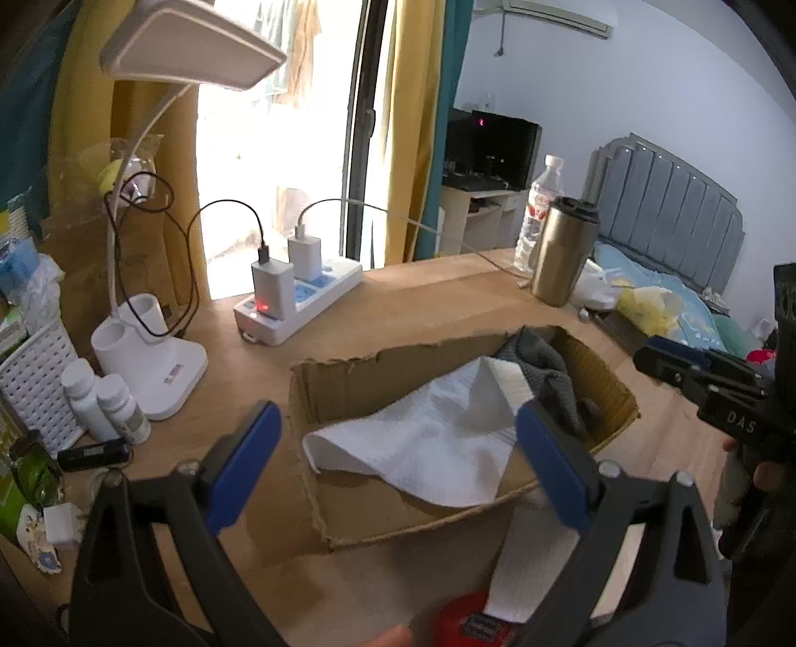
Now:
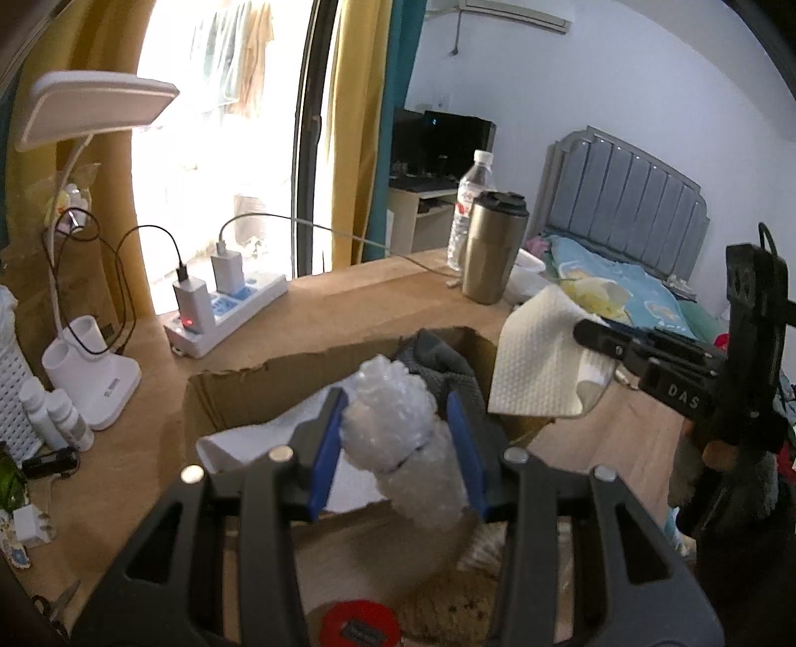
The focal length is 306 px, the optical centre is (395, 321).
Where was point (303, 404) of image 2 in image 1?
[409, 398]
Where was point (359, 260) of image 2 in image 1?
[412, 257]
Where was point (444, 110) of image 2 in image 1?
[491, 110]
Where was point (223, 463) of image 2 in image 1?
[327, 461]
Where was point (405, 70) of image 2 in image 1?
[454, 69]
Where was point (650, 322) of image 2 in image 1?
[690, 336]
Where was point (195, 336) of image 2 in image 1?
[273, 322]
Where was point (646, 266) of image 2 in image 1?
[683, 277]
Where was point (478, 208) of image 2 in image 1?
[555, 212]
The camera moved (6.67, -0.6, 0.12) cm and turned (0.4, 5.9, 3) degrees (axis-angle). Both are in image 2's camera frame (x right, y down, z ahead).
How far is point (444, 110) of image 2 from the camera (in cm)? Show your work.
In image 1: (491, 110)
Lens distortion: too large to triangulate
Depth ≈ 172.5 cm
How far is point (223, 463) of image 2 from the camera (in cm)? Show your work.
In image 1: (327, 461)
Lens distortion: too large to triangulate
Depth ≈ 16.9 cm
